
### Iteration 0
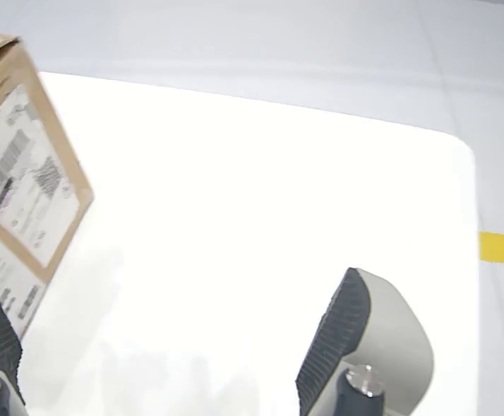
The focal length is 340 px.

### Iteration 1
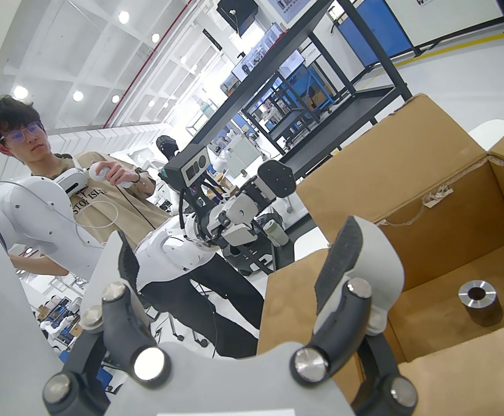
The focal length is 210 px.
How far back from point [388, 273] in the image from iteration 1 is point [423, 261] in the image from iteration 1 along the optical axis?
25.6 cm

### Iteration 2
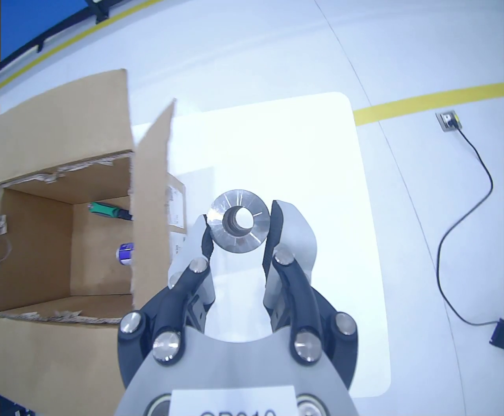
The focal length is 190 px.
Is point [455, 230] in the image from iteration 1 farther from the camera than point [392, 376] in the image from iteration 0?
yes
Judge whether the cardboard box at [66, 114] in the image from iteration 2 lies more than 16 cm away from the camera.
yes

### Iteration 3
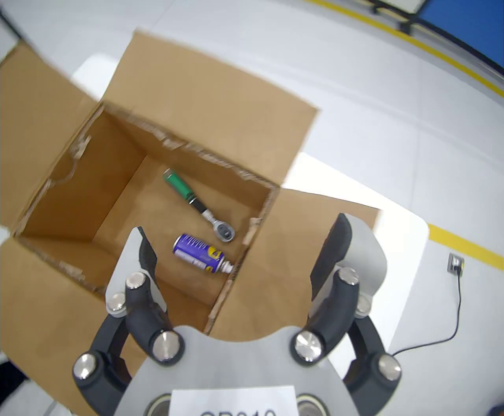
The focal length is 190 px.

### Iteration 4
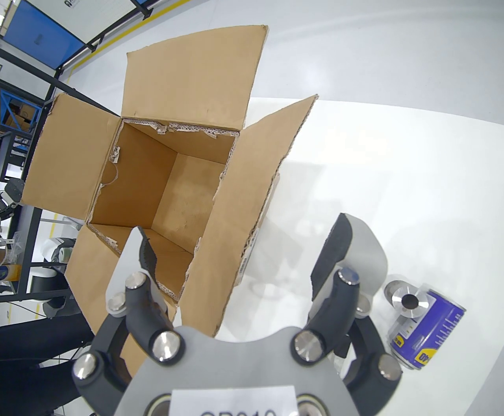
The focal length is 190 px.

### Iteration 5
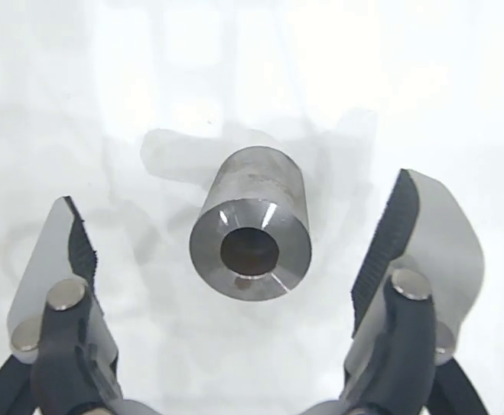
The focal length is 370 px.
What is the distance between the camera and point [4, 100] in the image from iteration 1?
67.2 cm
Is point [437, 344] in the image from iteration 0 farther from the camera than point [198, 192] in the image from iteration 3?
no
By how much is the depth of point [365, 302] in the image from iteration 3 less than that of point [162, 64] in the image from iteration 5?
5.8 cm
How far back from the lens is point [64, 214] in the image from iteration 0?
29.1 cm
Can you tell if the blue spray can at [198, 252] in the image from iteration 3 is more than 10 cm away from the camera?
yes
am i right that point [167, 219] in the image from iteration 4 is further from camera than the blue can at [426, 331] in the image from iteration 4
yes
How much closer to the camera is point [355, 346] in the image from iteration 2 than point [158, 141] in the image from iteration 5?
8.7 cm
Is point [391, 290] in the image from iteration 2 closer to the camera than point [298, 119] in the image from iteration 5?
no
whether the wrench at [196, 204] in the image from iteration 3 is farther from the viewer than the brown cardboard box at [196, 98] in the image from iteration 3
yes
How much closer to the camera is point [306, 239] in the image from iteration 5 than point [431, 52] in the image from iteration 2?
90.8 cm
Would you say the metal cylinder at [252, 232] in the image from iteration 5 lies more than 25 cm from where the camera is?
no
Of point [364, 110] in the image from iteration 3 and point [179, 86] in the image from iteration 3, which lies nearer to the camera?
point [179, 86] in the image from iteration 3
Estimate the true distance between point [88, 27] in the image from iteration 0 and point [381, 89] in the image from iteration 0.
135.5 cm
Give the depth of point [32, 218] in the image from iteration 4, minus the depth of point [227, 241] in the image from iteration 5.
48.1 cm
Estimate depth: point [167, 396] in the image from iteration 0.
23.7 cm
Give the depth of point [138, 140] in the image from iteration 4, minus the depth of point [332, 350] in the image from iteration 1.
34.6 cm
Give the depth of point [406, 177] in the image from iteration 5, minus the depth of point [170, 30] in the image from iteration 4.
-168.0 cm
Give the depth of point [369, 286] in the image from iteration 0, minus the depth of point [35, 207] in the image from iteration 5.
-7.5 cm
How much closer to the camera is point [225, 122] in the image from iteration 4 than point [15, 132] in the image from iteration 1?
46.3 cm
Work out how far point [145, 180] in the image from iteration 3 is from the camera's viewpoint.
41.7 cm
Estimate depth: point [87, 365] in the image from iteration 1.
6.4 cm
